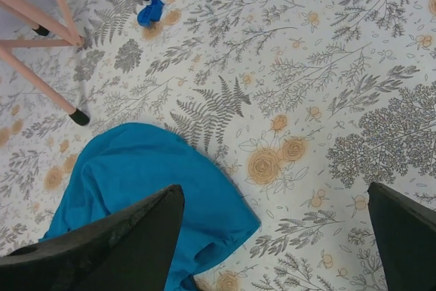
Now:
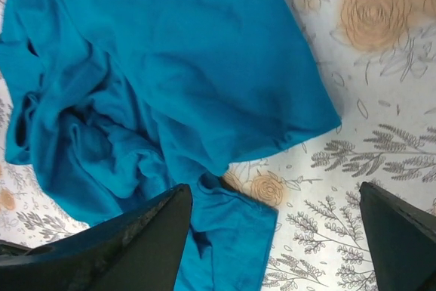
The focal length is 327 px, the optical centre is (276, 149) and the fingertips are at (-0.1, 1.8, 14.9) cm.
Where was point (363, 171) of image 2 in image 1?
[279, 250]
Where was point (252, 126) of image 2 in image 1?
[209, 236]
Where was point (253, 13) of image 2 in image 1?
[204, 178]
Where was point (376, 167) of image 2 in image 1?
[286, 245]
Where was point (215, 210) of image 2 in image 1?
out of view
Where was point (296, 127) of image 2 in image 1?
[234, 230]
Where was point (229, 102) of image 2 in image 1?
[195, 227]
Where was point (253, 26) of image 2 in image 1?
[205, 184]
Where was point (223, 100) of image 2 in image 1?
[192, 226]
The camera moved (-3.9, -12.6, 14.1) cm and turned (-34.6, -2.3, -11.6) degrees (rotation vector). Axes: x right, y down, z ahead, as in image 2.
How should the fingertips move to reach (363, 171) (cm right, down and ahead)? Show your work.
Match in image 1: (279, 250)
Lens distortion: small
With the camera's turn undone = (279, 250) rotated by (34.6, 2.3, 11.6) degrees = (293, 48)
Disparity in y = 48 − 171 = -123 px
Pixels from centre = 48 − 149 = -101 px
Depth = (focal length × move down − pixels from centre × move ahead) / disparity = (327 × (-12.6) − (-101) × 14.1) / (-123) = (-4120.2 − (-1424.1)) / (-123) = -2696.1 / (-123) = 21.9 cm
Right of the camera = (x − centre x) × depth / focal length = (363 − 276) × 21.9 / 327 = 5.8 cm
Down from the camera = (y − centre y) × depth / focal length = (171 − 149) × 21.9 / 327 = 1.5 cm
From the fingertips = (right, down, depth) − fingertips = (5.8, 1.5, 21.9) − (-0.1, 1.8, 14.9) = (5.9, -0.3, 7.0) cm
Between the fingers? no
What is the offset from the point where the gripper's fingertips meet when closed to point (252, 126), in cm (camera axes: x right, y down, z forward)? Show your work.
Match in image 1: (209, 236)
Lens distortion: small
With the camera's turn undone = (209, 236) rotated by (34.6, 2.3, 11.6) degrees = (225, 18)
Disparity in y = 18 − 126 = -108 px
Pixels from centre = 18 − 149 = -131 px
Depth = (focal length × move down − pixels from centre × move ahead) / disparity = (327 × (-12.6) − (-131) × 14.1) / (-108) = (-4120.2 − (-1847.1)) / (-108) = -2273.1 / (-108) = 21.0 cm
Right of the camera = (x − centre x) × depth / focal length = (252 − 276) × 21.0 / 327 = -1.5 cm
Down from the camera = (y − centre y) × depth / focal length = (126 − 149) × 21.0 / 327 = -1.5 cm
From the fingertips = (right, down, depth) − fingertips = (-1.5, -1.5, 21.0) − (-0.1, 1.8, 14.9) = (-1.4, -3.3, 6.1) cm
Between the fingers? no
